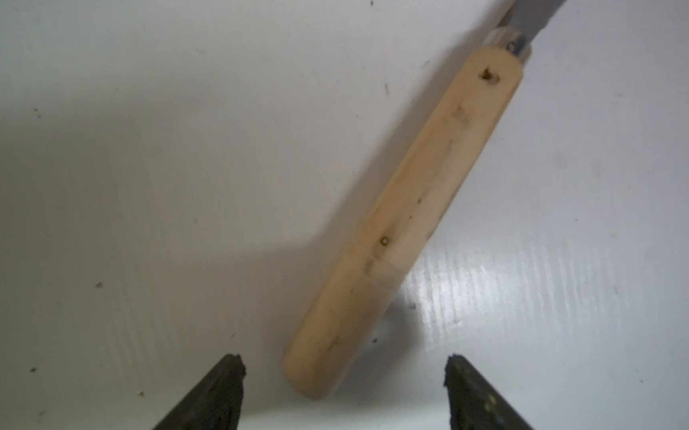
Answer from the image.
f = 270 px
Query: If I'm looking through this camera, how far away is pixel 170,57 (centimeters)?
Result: Roughly 9.8 cm.
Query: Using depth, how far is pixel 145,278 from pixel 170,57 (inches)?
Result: 3.1 in or so.
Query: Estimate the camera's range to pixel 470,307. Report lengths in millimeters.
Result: 111 mm or so.
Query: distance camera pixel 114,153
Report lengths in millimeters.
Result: Pixel 114,153 sits about 100 mm away.
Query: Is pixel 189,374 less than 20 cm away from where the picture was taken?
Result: Yep
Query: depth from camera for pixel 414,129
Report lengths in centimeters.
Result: About 10.4 cm from the camera.
